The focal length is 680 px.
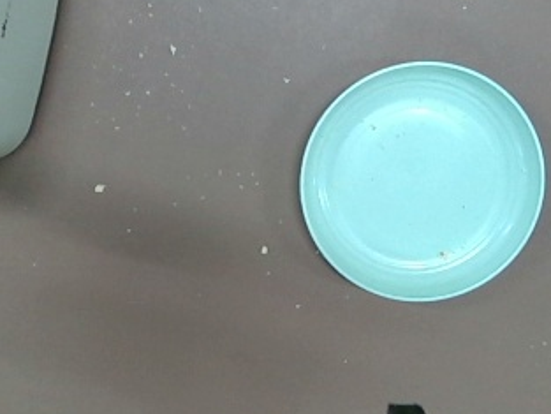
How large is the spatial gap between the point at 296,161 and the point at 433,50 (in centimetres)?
14.6

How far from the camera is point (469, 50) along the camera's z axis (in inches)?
22.30

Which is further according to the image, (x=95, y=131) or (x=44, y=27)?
(x=95, y=131)

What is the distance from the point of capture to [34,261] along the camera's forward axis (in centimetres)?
59.1

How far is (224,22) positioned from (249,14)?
21 mm

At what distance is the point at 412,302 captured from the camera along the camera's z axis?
60.6cm

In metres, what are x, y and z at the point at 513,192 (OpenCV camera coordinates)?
(0.196, -0.013, 0.579)

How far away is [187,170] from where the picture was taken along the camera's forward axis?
57.9 cm

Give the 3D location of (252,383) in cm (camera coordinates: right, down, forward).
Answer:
(-2.1, 15.5, 61.8)

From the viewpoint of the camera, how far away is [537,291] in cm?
60.8

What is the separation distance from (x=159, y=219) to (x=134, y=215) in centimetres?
2.2

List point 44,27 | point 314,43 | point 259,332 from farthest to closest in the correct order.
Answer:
point 259,332 > point 314,43 > point 44,27

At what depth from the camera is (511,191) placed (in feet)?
1.899

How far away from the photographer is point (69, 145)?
572 mm

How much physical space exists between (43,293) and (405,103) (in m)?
0.353

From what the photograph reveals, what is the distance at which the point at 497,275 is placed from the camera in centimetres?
60.4

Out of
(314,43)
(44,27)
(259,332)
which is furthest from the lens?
(259,332)

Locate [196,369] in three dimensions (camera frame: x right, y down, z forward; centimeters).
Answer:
(-7.1, 14.3, 61.4)

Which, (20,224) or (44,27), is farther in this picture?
(20,224)

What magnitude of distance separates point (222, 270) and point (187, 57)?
0.185 meters

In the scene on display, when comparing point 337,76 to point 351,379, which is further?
point 351,379

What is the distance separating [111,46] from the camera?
557 mm

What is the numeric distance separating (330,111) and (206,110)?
10.3cm
